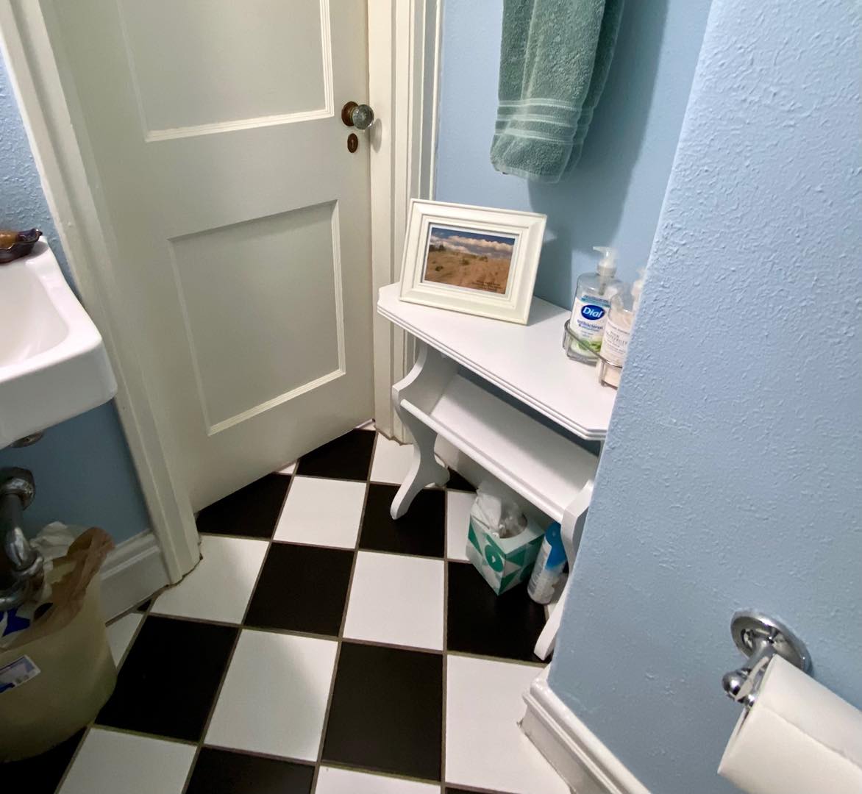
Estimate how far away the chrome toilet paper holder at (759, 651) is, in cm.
67.2
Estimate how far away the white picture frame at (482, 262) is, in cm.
124.0
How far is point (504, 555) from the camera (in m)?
1.399
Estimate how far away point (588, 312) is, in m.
1.083
